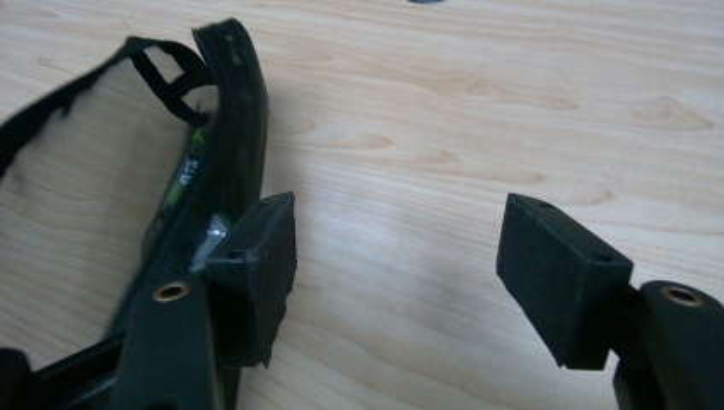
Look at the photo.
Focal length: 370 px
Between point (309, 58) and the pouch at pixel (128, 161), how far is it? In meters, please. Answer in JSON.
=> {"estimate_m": 0.139}
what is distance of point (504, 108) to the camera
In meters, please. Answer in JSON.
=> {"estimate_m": 0.223}
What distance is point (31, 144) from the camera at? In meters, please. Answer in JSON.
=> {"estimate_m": 0.252}
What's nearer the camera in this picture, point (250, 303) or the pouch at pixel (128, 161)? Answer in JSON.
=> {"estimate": "point (250, 303)"}
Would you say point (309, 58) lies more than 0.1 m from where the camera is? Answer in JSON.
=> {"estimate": true}
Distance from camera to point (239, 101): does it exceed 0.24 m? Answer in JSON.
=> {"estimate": false}
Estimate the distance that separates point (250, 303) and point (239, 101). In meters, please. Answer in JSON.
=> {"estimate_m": 0.116}
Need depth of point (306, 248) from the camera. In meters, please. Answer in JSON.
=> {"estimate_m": 0.188}
